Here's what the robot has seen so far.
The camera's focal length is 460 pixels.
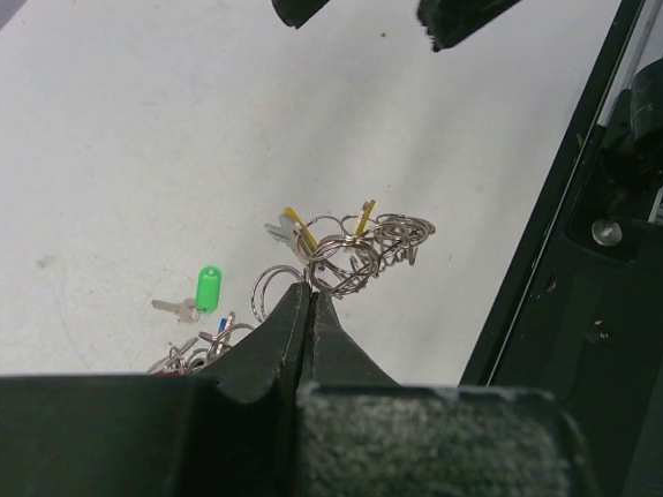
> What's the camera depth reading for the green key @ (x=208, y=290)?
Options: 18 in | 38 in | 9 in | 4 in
18 in
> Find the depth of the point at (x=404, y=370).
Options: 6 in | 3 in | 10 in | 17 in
17 in
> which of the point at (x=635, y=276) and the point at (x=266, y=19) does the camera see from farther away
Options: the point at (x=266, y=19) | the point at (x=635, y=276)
the point at (x=266, y=19)
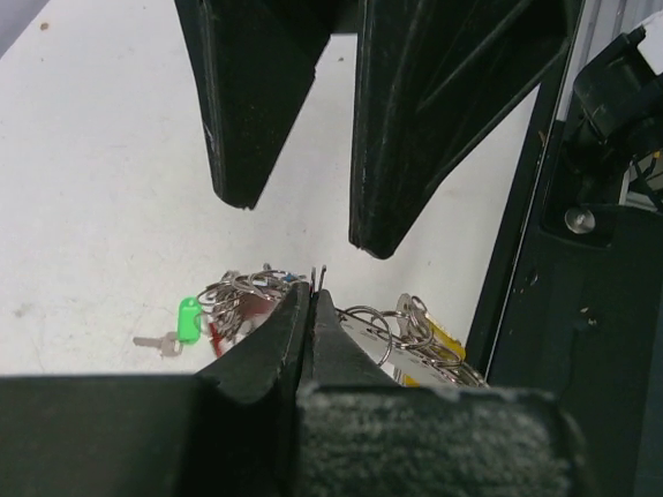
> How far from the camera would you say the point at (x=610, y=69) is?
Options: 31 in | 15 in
15 in
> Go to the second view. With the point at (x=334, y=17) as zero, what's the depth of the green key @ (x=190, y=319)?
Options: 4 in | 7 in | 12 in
12 in
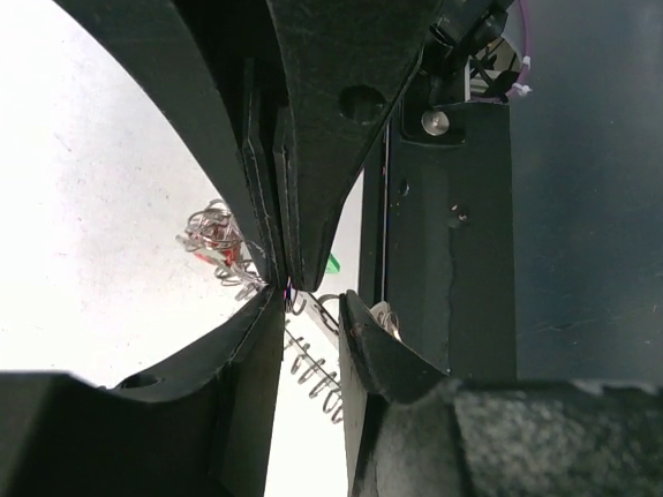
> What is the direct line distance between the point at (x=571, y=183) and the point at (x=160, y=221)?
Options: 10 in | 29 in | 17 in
17 in
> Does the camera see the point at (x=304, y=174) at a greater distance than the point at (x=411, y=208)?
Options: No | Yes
No
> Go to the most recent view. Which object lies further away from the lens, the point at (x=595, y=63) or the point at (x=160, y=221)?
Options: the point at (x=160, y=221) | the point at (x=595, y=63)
the point at (x=595, y=63)
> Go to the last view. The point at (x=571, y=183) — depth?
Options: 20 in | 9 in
20 in
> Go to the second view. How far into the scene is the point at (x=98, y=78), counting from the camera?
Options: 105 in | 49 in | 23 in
23 in
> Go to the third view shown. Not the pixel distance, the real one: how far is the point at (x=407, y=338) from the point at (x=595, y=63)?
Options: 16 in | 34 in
16 in
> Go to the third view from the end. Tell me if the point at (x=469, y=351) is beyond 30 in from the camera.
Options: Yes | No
No
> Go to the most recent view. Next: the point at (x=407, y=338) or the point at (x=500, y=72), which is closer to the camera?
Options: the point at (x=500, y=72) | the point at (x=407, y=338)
the point at (x=407, y=338)
